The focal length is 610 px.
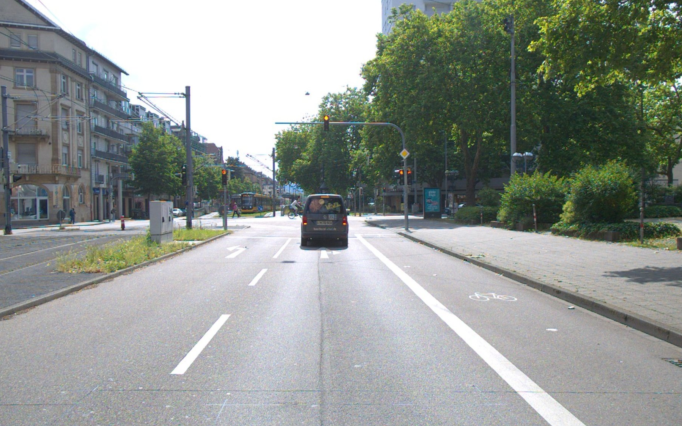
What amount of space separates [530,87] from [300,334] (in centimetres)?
4990

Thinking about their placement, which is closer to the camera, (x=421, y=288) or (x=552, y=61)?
(x=421, y=288)

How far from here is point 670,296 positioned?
9.19m

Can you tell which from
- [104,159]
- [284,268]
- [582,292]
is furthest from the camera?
[104,159]

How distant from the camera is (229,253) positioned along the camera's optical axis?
62.0 ft

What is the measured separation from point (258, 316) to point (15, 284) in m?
5.18

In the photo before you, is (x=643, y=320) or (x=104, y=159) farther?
(x=104, y=159)

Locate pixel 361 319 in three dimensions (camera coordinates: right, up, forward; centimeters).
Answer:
(28, -136, 826)

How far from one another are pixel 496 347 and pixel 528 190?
870 inches

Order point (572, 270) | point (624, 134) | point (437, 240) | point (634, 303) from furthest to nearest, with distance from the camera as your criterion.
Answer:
1. point (624, 134)
2. point (437, 240)
3. point (572, 270)
4. point (634, 303)

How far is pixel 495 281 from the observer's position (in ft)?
40.6

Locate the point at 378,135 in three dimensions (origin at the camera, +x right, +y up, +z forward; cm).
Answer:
(331, 646, 5345)

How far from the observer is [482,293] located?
10.8 metres

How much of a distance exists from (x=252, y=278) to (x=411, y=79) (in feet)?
116

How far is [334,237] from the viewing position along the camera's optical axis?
863 inches

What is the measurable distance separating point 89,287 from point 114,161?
230ft

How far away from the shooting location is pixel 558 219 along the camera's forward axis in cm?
2676

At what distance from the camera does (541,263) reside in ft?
46.7

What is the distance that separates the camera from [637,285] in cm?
1030

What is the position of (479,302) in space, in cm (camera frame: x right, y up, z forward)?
(222, -137, 984)

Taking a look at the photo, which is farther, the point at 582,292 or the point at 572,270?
the point at 572,270

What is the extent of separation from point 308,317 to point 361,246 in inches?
567

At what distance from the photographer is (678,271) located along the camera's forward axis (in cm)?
1161
